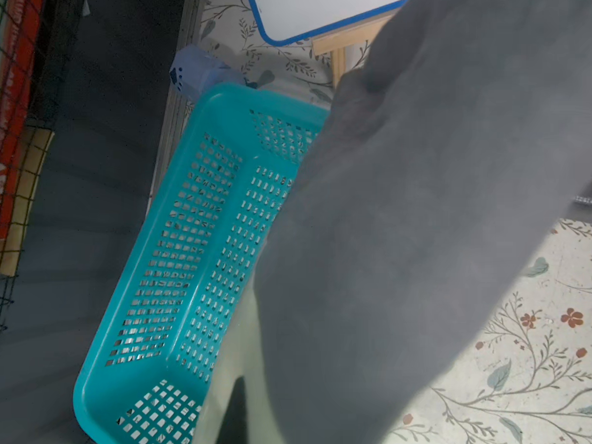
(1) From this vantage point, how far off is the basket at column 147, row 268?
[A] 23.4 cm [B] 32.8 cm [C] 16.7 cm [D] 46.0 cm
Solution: [B]
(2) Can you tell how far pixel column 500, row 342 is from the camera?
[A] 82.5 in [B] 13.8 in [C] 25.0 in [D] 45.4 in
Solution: [B]
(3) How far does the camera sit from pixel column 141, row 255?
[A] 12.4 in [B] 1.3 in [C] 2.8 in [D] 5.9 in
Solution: [A]
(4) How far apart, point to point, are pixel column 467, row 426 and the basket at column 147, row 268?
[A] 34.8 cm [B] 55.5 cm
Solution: [A]
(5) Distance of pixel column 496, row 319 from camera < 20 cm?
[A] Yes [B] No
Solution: [B]
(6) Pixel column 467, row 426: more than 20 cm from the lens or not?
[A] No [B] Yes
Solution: [B]
